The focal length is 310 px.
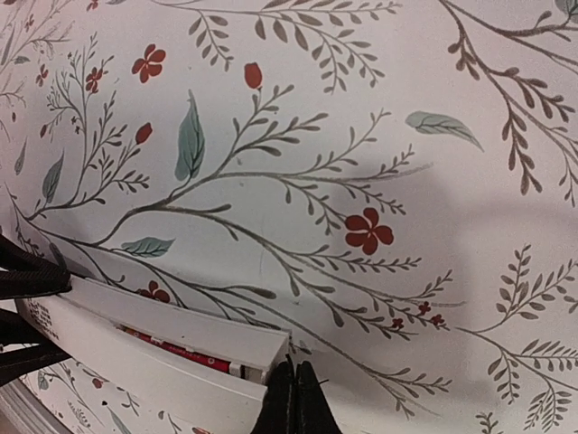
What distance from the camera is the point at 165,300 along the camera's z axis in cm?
11.4

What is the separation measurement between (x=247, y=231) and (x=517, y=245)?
3.48 inches

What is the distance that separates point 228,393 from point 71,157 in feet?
0.42

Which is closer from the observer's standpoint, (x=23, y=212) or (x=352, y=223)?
(x=352, y=223)

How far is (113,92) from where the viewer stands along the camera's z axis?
0.364ft

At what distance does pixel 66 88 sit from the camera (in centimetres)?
12.0

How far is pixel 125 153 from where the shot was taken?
0.366 ft

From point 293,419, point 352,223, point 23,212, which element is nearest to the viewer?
point 293,419

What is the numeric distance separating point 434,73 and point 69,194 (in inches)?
6.37

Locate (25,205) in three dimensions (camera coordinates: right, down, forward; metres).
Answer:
(-0.161, -0.006, 0.139)

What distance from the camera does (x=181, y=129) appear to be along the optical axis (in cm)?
10.3

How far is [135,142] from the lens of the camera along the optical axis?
110 mm

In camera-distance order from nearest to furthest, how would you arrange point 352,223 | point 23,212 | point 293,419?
point 293,419, point 352,223, point 23,212

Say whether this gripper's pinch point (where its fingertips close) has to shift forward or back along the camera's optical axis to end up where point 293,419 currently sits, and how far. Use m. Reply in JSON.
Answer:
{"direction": "back", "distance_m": 0.023}

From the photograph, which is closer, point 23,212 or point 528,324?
point 528,324

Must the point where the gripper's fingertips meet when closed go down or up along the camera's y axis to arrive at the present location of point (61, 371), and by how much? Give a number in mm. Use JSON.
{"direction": "down", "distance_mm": 54}

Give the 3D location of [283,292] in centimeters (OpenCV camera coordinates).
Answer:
(-0.2, 2.6, 10.0)

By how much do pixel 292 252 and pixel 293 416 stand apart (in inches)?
1.96

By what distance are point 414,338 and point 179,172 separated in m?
0.10

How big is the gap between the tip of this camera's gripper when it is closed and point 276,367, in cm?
1.1

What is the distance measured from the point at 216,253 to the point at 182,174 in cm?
3.0

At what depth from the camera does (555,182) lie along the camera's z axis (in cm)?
7.2

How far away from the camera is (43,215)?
13.4 cm

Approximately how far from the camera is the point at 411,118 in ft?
0.27

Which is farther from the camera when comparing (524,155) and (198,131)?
(198,131)

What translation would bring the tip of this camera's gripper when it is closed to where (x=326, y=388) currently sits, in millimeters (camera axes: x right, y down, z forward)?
(12, 11, 7)

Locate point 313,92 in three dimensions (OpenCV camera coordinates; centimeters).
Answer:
(0.7, -3.8, 9.0)
